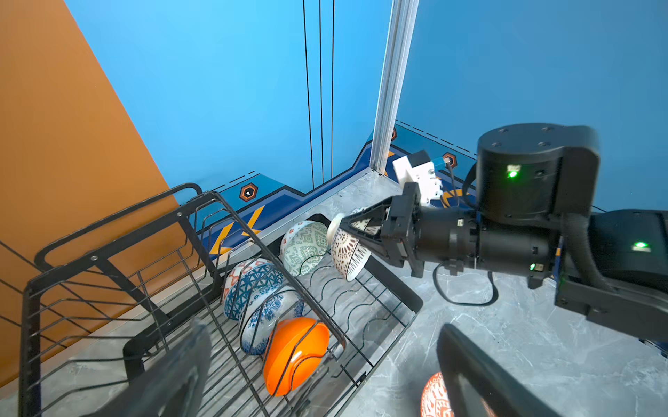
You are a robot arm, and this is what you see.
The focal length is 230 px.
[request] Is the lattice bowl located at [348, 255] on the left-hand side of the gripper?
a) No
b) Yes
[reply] a)
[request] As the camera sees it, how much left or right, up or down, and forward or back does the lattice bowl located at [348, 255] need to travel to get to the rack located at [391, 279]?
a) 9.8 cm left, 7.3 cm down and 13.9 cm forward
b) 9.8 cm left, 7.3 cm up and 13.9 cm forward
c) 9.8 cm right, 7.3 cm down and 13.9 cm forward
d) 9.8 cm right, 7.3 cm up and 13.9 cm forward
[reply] c)
